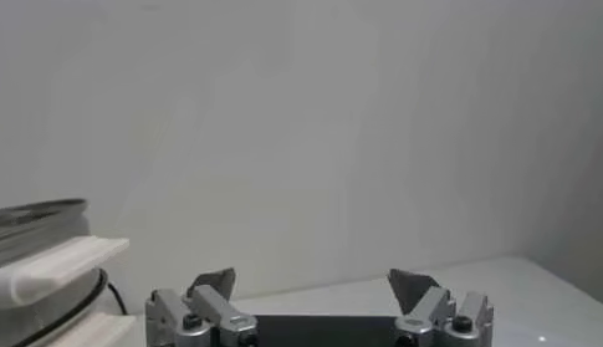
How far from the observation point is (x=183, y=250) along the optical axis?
0.632 metres

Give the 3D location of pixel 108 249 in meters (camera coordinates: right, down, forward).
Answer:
(-0.131, 0.051, 0.274)

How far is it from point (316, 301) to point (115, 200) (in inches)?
13.47

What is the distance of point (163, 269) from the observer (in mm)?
637

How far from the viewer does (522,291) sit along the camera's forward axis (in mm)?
498

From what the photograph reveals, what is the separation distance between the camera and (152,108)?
0.609 m

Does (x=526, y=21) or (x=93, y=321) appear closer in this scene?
(x=93, y=321)

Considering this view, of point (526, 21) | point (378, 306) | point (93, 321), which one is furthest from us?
point (526, 21)

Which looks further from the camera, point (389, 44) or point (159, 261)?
point (159, 261)

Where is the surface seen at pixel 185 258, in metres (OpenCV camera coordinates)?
(-0.180, 0.131, 0.633)

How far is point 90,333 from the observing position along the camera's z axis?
26.8 cm

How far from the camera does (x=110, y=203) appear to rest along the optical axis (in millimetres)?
629

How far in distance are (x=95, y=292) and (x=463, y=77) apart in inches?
20.68

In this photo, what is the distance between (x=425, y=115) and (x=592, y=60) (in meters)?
0.238

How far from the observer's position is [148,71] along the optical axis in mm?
603

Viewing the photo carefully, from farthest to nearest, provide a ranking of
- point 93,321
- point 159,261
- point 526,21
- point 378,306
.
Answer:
1. point 159,261
2. point 526,21
3. point 378,306
4. point 93,321

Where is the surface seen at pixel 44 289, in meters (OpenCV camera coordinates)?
(-0.141, 0.063, 0.220)

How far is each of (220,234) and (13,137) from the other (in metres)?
0.354

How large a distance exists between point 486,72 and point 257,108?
32.7cm

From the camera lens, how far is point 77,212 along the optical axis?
1.000ft

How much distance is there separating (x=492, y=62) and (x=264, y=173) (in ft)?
1.179

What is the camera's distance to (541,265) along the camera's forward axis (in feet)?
2.020
